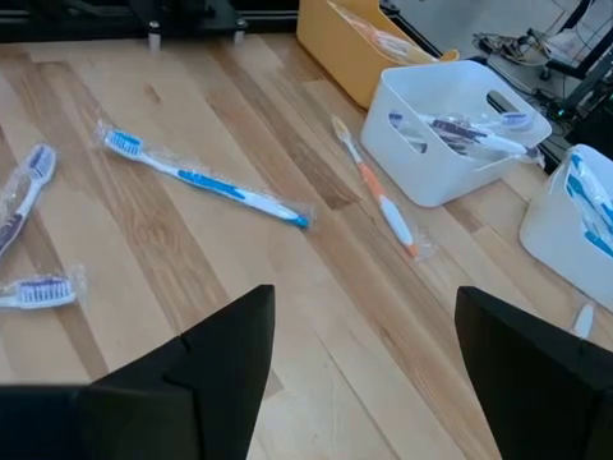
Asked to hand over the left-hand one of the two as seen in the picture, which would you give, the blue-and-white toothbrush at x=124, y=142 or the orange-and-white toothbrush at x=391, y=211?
the blue-and-white toothbrush
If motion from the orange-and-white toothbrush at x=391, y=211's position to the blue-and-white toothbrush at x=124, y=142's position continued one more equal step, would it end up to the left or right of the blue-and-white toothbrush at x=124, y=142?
left
